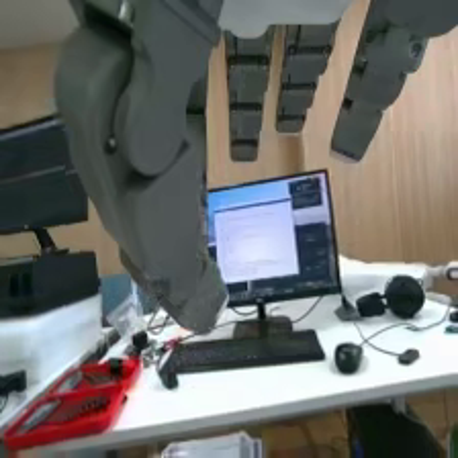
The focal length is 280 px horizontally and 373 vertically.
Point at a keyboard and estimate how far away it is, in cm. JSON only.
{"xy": [303, 346], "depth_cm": 77.3}
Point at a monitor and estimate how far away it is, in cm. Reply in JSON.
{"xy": [270, 240], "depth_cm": 97.2}
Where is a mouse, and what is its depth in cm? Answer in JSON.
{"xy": [346, 356], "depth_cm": 65.1}
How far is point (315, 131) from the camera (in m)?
2.482
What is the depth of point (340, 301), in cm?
116.9
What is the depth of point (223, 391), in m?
0.646
